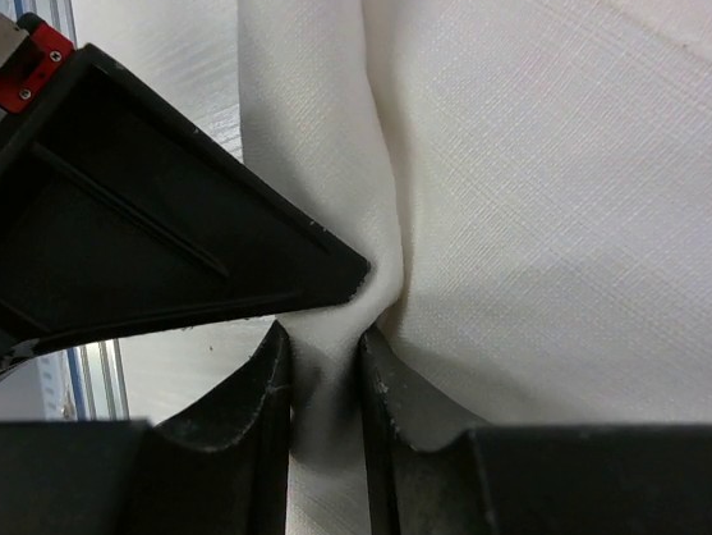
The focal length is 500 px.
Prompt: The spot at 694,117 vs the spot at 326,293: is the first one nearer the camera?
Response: Yes

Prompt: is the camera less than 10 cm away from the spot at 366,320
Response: No

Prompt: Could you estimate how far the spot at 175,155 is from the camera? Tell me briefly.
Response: Close to 11.2 cm.

